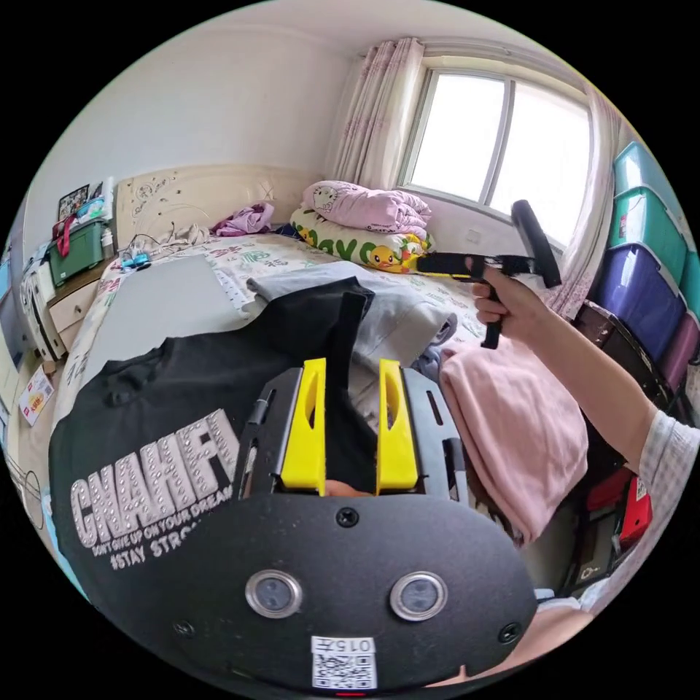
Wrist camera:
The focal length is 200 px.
- From this vantage point, how far off is the spot at column 265, row 225? Measure in centimeters. Digits only.
= 138.4
- From this vantage point, how far off is the spot at column 246, row 322? Measure in centimeters. Digits only.
= 45.5
- From this vantage point, how far off is the spot at column 432, row 322? Measure in centimeters. Digits only.
= 33.8
- From this vantage point, how far off is the spot at column 354, row 175? Measure in centimeters. Digits only.
= 141.7
- From this vantage point, how far off is the spot at column 246, row 294? Measure in centimeters. Digits only.
= 57.5
- From this vantage point, how far off is the spot at column 175, row 362? Measure in centimeters. Digits only.
= 31.0
- The spot at column 376, row 238 — depth? Measure in centimeters. Digits only.
= 97.4
- I need the actual distance from the spot at column 376, row 238 to the spot at column 432, row 322, not the on-screen one. Measure in centimeters. Digits only.
= 85.0
